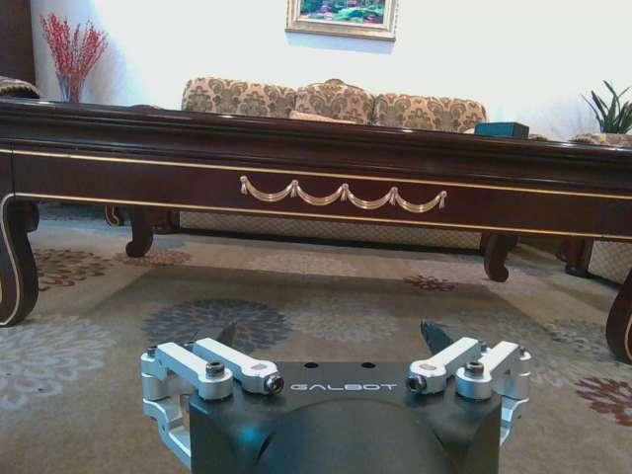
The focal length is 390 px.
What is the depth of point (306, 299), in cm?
123.5
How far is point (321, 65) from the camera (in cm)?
281.4
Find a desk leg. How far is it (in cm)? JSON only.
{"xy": [18, 272], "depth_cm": 88.2}
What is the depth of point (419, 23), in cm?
276.7
